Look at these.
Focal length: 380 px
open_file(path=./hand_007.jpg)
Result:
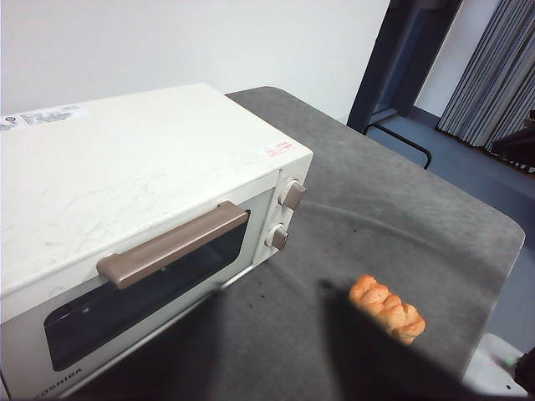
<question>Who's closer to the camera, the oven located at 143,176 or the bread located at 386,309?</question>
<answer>oven</answer>
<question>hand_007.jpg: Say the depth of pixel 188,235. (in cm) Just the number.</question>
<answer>32.1</answer>
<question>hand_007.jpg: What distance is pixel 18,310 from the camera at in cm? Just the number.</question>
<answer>25.0</answer>
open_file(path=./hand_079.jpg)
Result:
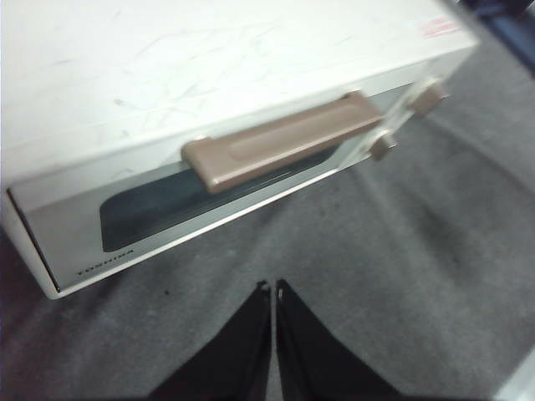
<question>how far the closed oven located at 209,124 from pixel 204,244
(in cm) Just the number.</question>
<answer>20.6</answer>
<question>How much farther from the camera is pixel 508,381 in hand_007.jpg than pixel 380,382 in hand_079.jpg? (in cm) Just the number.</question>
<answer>45.6</answer>
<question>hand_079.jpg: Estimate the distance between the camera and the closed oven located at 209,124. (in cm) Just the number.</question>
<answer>18.8</answer>
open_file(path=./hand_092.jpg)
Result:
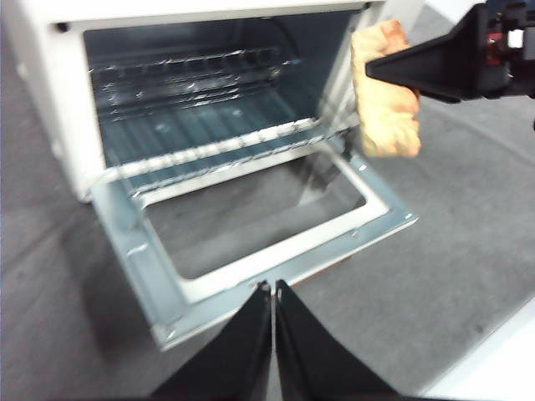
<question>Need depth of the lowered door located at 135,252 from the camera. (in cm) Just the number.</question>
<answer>30.7</answer>
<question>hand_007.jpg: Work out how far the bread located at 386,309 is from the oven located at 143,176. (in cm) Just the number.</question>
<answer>36.2</answer>
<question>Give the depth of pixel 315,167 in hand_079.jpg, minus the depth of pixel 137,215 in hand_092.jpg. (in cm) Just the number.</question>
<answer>5.8</answer>
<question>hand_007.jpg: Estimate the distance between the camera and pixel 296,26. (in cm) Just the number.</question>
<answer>115.1</answer>
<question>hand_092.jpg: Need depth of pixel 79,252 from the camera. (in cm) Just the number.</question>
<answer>34.1</answer>
